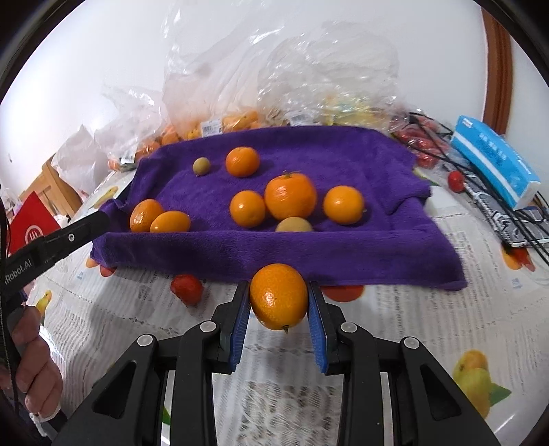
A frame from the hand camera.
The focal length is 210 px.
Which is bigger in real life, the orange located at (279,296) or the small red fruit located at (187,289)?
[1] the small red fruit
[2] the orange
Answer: 2
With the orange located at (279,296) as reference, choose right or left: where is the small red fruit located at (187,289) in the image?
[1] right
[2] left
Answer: 2
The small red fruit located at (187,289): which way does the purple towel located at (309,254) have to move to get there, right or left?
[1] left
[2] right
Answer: 1
